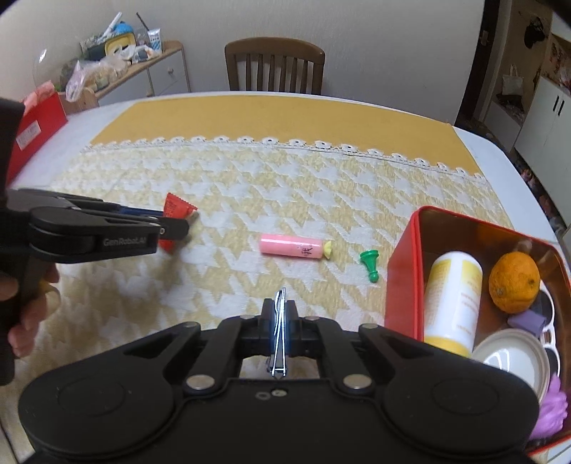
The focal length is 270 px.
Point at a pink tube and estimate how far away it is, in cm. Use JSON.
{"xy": [286, 245], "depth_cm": 21.8}
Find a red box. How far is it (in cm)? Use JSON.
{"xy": [435, 232], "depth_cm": 19.1}
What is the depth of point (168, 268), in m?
0.220
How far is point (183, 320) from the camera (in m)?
0.191
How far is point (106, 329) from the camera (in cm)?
18.1
